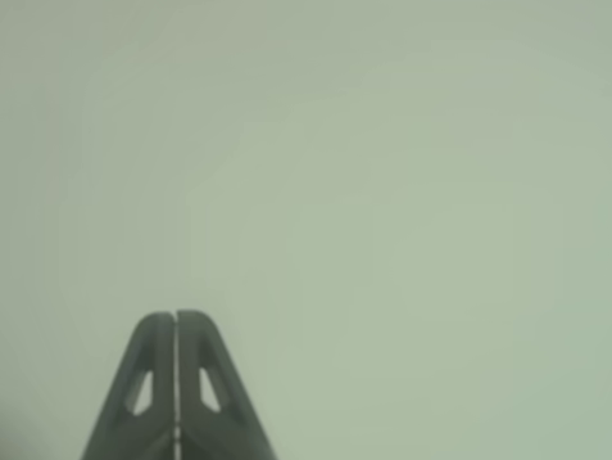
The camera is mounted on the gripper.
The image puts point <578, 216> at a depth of 29.9 in.
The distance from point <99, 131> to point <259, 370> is 14.4 in.
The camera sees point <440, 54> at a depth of 25.9 in.
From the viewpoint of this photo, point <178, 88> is 25.0 in away.
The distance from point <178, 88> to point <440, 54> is 10.1 in.
